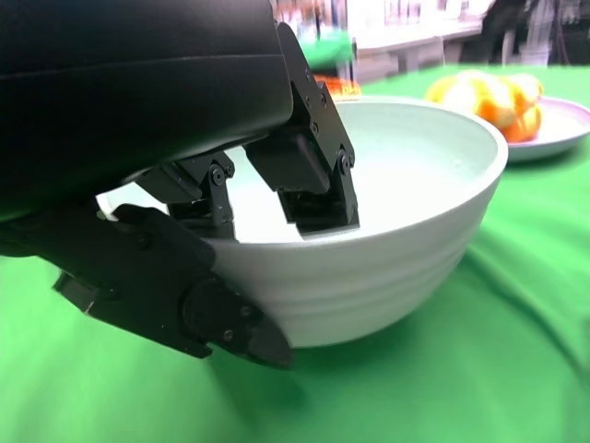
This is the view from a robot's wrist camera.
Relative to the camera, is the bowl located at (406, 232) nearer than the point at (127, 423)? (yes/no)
Yes

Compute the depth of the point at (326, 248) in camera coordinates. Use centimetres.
Its depth is about 13.1 cm.

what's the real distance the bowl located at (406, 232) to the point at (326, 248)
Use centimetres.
Roughly 3.1 cm in a straight line.

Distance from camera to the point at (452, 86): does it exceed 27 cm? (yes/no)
Yes

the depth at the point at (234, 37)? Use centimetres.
Close to 8.6 cm.

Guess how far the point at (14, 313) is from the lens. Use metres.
Roughly 0.246 m.

